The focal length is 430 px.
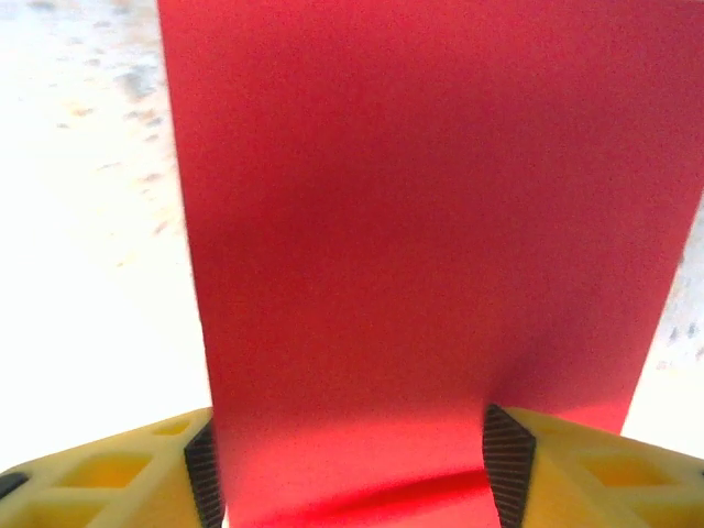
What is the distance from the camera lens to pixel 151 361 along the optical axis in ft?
0.422

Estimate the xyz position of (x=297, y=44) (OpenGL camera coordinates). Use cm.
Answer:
(-0.9, 3.6, -7.0)

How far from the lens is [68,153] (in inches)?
4.38

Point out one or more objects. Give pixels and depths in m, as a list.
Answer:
- paper plane [428,242]: 0.085 m

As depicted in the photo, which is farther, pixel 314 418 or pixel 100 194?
pixel 100 194

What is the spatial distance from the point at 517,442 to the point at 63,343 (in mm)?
128

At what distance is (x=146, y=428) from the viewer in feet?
0.256

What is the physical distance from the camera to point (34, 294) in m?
0.124

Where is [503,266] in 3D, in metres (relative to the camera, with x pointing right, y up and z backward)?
(0.032, 0.000, -0.091)

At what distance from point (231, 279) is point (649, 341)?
108 millimetres

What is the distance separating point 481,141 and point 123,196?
92 mm

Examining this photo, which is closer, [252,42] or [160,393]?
[252,42]

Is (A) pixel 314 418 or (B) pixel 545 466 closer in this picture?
(B) pixel 545 466

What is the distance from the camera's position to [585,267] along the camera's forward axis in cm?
9.6

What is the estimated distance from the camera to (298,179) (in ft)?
0.248

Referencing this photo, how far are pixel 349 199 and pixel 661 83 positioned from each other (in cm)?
6.9

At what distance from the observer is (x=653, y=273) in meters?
0.105

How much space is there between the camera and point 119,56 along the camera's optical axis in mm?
104
